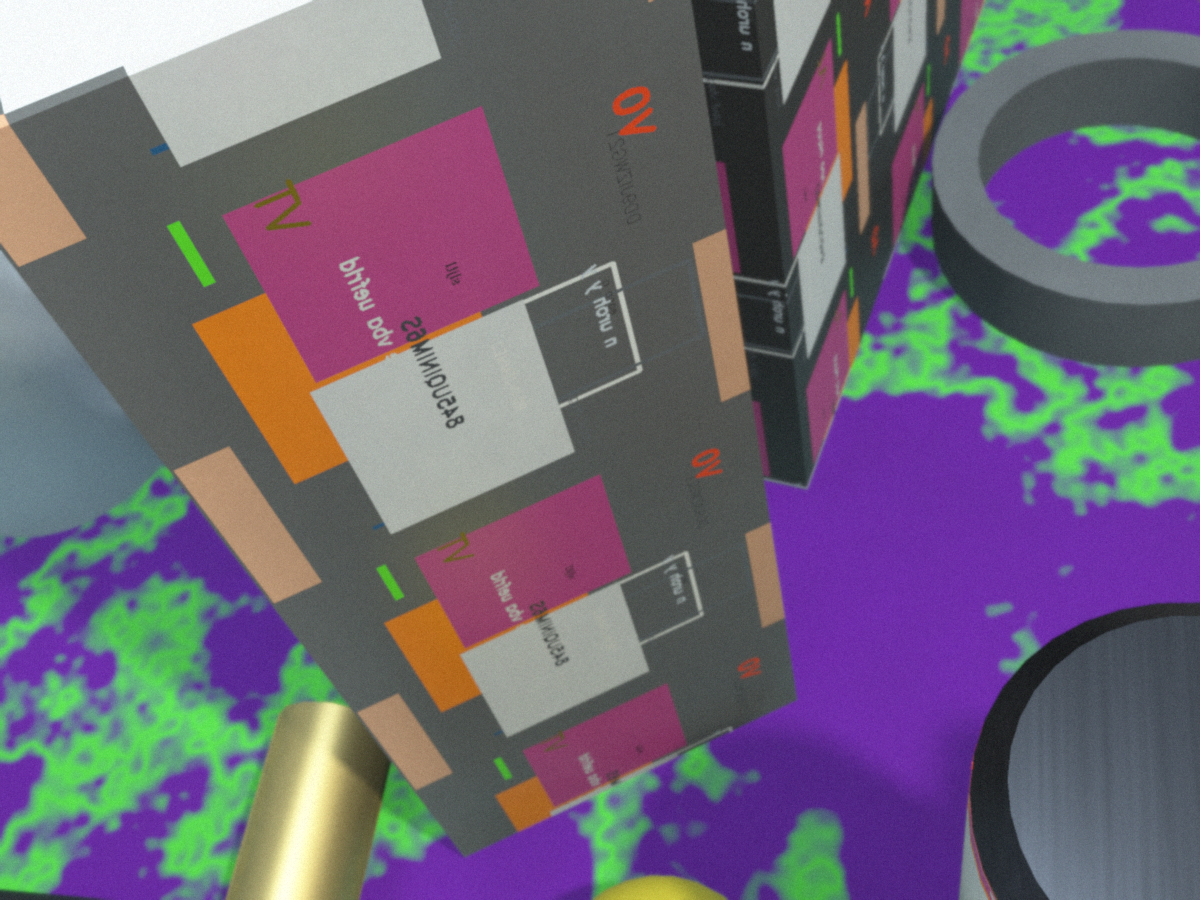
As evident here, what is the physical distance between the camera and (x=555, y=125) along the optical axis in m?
0.165

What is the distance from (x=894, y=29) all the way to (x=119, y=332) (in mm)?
222

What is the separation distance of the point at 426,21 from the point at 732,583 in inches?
5.52

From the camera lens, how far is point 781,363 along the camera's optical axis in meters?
0.304

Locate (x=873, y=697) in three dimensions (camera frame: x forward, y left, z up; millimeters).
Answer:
(308, -61, -55)

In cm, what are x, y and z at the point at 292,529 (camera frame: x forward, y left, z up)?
(20.1, 4.4, -1.2)

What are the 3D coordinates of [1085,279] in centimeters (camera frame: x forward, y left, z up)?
(33.4, -11.7, 4.1)

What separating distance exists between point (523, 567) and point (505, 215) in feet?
0.248

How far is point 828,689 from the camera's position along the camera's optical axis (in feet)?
1.021

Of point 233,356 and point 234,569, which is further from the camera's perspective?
point 234,569

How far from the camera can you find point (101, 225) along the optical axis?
15.1 centimetres

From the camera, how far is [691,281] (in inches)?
7.67

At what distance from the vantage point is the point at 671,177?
0.587ft

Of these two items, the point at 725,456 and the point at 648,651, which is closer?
the point at 725,456

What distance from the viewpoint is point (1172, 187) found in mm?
377

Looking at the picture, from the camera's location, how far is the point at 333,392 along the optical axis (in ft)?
0.602

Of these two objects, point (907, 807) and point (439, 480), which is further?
point (907, 807)

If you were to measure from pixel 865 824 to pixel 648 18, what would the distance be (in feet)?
0.629

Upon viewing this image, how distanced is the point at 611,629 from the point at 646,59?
12.2cm

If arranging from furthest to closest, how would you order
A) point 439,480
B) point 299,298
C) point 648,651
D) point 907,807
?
point 907,807 > point 648,651 > point 439,480 > point 299,298

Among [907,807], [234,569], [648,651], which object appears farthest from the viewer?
[234,569]

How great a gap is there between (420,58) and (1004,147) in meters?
0.274

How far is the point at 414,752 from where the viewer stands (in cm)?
26.1
